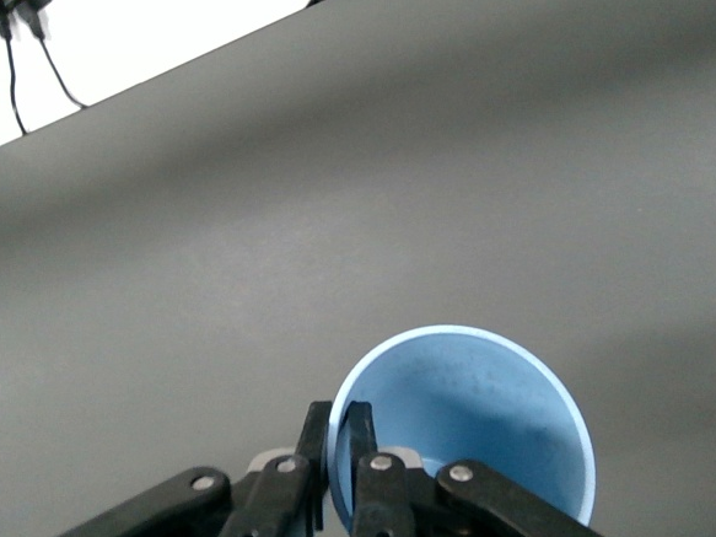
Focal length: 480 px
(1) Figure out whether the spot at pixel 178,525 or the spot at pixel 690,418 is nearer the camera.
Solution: The spot at pixel 178,525
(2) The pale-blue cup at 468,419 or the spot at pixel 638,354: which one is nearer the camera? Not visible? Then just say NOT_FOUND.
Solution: The pale-blue cup at 468,419
